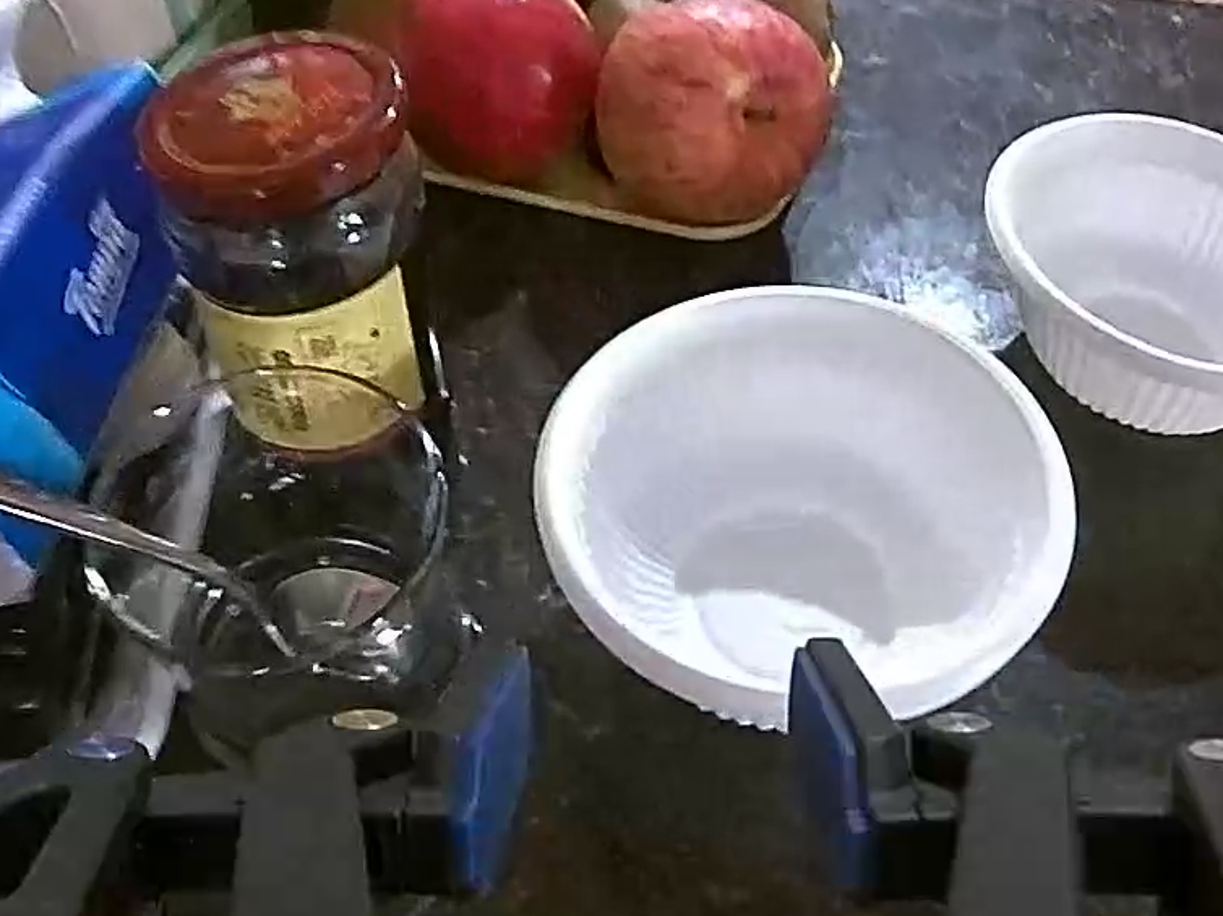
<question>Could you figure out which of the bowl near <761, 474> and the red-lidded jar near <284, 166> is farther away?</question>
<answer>The bowl is farther.</answer>
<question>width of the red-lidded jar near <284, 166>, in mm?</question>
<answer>I'd put it at 60 mm.</answer>
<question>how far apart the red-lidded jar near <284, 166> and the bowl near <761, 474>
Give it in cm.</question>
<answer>It comes to 16 cm.</answer>
